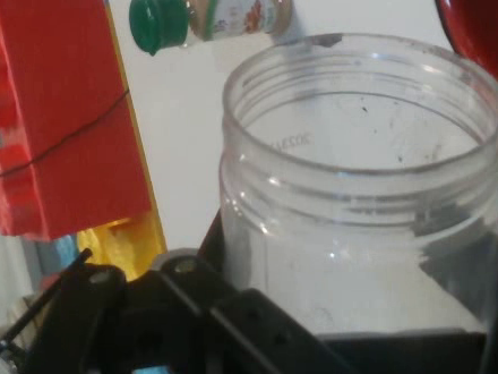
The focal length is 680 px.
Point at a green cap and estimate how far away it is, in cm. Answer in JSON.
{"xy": [159, 15], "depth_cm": 39.6}
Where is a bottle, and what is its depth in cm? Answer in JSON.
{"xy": [181, 17], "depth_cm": 40.4}
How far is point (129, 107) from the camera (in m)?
0.953
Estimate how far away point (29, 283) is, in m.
1.319
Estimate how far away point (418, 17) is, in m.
0.353
